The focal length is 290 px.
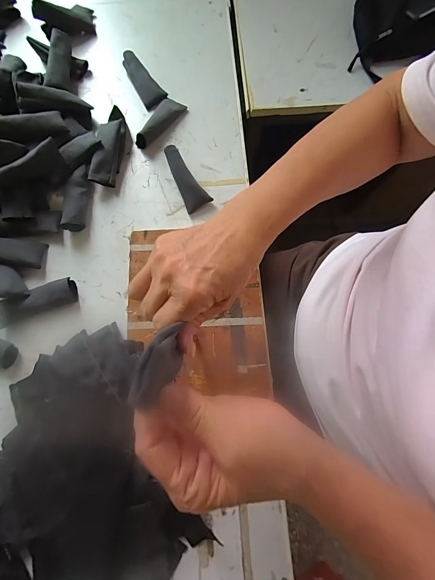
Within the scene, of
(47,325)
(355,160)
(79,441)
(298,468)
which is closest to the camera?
(298,468)

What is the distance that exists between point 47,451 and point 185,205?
0.356 m

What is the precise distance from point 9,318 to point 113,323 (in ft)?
0.465

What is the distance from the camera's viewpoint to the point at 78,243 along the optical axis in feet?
1.358

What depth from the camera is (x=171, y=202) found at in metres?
0.432

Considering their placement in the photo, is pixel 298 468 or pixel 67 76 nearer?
pixel 298 468

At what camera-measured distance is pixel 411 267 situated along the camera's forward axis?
0.244 m

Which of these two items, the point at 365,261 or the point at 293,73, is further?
the point at 293,73

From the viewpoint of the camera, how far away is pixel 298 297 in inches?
26.45

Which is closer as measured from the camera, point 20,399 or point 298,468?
point 298,468

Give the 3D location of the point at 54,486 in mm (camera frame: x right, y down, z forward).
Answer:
(-186, 214, 347)

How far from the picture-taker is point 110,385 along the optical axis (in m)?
0.351

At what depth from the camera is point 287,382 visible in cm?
64.3

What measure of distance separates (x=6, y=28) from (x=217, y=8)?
0.426 meters

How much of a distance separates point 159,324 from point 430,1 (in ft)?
2.251

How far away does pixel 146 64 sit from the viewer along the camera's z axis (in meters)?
0.458

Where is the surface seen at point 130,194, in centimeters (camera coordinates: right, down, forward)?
(-13.9, -15.4, 42.9)

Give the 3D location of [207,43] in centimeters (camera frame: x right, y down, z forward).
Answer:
(-2.0, -47.6, 49.1)

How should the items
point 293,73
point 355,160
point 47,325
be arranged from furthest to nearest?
point 293,73, point 47,325, point 355,160

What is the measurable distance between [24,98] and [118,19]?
0.971 feet

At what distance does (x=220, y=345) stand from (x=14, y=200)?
0.357 metres

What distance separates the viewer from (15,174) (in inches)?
14.49

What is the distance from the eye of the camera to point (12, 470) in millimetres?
360
